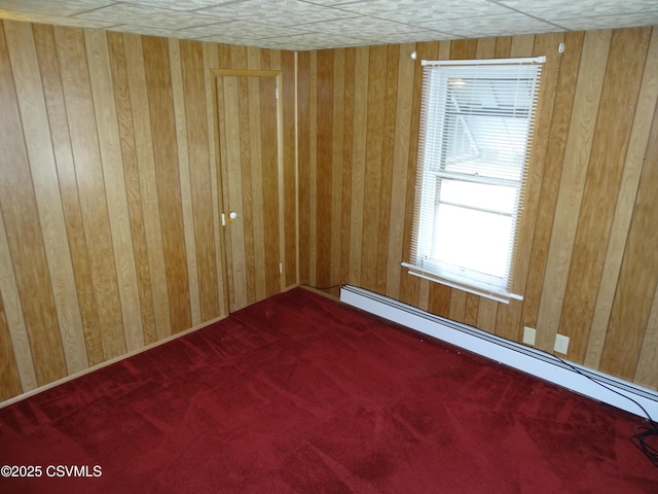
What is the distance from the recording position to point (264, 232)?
14.1 feet

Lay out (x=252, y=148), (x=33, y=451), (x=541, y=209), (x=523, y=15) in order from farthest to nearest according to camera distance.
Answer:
(x=252, y=148) > (x=541, y=209) > (x=33, y=451) > (x=523, y=15)

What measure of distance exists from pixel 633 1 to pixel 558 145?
1146 mm

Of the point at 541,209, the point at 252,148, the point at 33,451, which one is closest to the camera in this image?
the point at 33,451

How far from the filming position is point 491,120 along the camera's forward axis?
3.13 metres

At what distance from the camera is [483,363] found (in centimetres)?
344

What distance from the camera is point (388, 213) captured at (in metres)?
3.90

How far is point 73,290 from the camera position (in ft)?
10.2

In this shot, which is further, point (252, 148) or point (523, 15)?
point (252, 148)

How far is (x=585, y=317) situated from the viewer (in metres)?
3.04

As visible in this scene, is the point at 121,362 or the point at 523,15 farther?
the point at 121,362

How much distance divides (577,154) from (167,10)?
2484 millimetres

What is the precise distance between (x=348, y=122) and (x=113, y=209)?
6.59ft

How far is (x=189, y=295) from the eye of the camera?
3.80 metres

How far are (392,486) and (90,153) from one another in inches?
107

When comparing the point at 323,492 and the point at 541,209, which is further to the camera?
the point at 541,209

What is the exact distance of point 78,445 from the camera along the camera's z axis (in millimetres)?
2635

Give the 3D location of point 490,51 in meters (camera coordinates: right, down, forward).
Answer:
(1.08, -1.29, 3.04)

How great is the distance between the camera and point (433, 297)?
380cm

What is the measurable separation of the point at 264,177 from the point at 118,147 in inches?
53.1

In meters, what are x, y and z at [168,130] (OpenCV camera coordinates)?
(-1.18, -0.86, 3.36)

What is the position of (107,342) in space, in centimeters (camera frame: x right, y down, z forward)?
(-162, 70, 336)

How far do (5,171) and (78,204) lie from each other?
448mm
